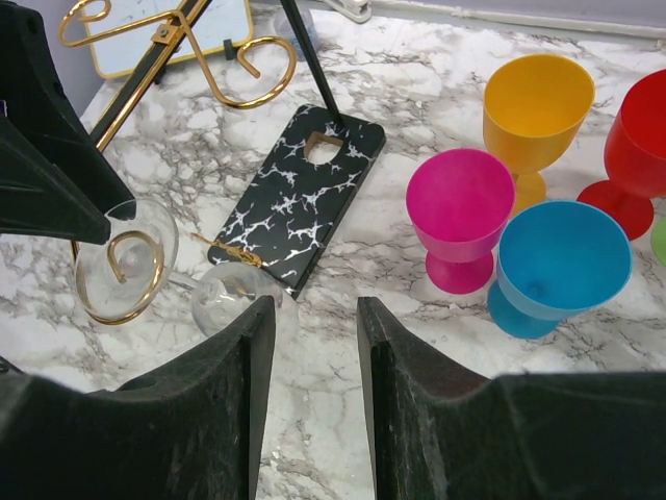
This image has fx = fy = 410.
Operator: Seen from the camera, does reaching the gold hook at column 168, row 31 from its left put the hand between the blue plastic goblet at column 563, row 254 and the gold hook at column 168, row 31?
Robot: no
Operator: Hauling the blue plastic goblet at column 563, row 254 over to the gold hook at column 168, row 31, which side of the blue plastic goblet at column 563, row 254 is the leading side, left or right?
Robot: left
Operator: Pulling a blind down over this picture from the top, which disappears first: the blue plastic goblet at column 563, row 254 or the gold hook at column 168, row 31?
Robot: the gold hook
